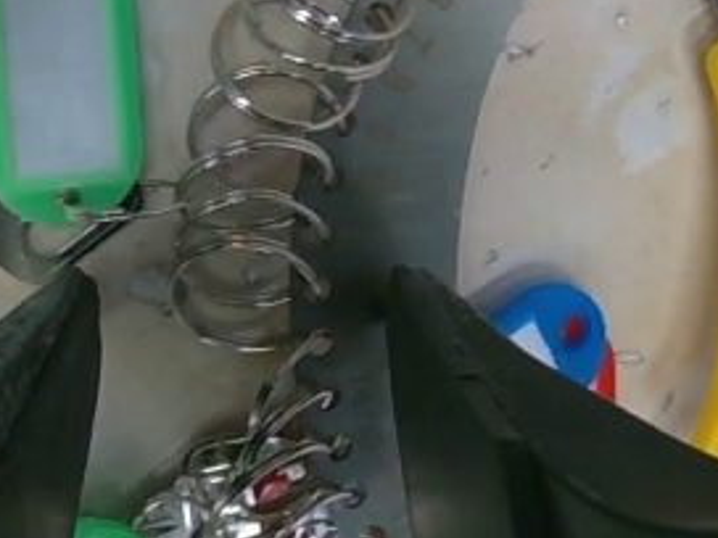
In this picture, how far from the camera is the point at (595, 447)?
85 mm

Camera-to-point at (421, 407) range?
121 mm

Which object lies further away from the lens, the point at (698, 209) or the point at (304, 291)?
the point at (698, 209)

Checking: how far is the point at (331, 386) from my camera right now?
157 mm

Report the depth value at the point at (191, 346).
159 mm

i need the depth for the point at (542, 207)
173 mm

